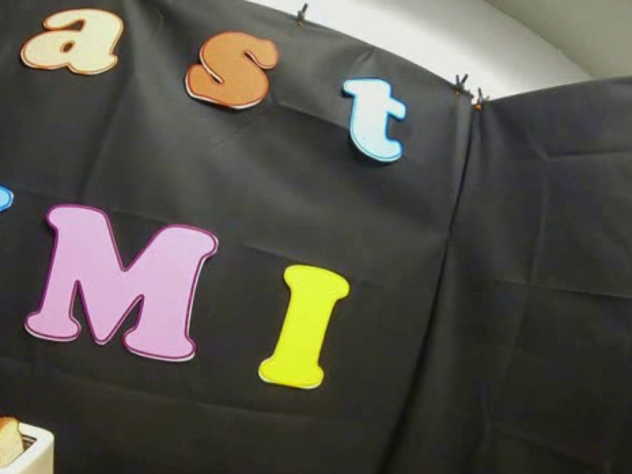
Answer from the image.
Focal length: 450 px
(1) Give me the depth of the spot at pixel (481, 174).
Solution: 130 centimeters.
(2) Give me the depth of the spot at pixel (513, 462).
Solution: 77 centimeters.
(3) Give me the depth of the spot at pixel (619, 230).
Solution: 84 centimeters.
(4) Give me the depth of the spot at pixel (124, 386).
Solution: 80 centimeters.
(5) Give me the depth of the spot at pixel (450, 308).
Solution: 116 centimeters.
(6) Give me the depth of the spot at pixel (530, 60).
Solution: 189 centimeters.
